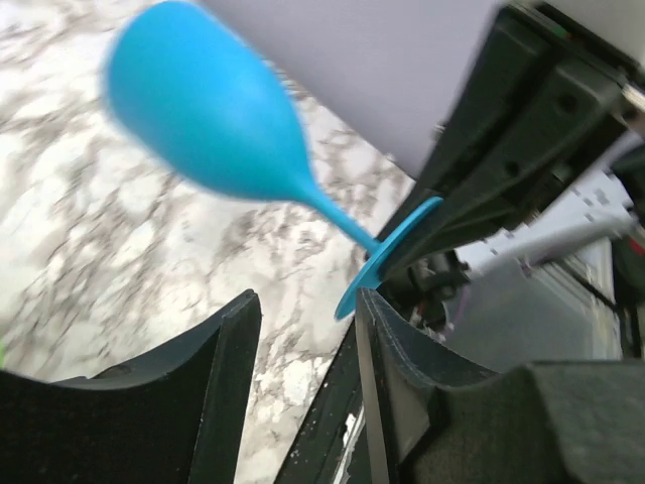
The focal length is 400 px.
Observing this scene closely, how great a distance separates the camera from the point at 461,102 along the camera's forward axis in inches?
6.70

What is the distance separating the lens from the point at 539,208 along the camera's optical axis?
20.1 cm

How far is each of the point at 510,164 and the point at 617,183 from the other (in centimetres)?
36.6

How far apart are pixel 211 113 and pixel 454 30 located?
22.88 inches

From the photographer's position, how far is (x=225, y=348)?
0.096 meters

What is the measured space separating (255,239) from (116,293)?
190 mm

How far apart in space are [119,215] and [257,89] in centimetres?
37.8

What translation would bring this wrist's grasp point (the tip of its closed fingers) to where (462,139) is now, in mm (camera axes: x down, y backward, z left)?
(-66, -24, -67)

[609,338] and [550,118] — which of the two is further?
[609,338]

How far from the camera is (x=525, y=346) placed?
725 millimetres

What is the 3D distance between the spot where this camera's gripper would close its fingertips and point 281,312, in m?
0.389

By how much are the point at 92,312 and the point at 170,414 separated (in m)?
0.428

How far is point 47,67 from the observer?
52.0 centimetres

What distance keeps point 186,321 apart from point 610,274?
1039 millimetres

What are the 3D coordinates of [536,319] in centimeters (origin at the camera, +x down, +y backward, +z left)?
(14.2, -77.7, -41.7)

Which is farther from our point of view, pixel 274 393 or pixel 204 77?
pixel 274 393

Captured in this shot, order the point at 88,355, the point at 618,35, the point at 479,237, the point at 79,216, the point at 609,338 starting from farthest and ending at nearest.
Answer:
the point at 609,338 > the point at 79,216 > the point at 88,355 > the point at 479,237 > the point at 618,35

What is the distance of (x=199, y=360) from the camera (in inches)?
3.20

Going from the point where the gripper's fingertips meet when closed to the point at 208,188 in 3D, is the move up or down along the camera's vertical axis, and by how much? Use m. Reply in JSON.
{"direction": "up", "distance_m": 0.048}

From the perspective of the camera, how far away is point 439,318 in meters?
0.648

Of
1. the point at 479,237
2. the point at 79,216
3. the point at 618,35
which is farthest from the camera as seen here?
the point at 79,216

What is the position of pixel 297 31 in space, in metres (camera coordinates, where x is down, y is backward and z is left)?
(-0.393, -0.715, 0.052)

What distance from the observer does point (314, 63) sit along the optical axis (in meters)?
0.741

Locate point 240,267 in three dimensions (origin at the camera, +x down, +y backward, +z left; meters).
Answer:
(0.027, -0.528, 0.115)

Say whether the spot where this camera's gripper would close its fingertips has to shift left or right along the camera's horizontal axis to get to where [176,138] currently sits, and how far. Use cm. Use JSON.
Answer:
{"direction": "left", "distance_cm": 6.2}

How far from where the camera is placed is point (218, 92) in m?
0.172

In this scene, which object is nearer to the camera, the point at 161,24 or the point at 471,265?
the point at 161,24
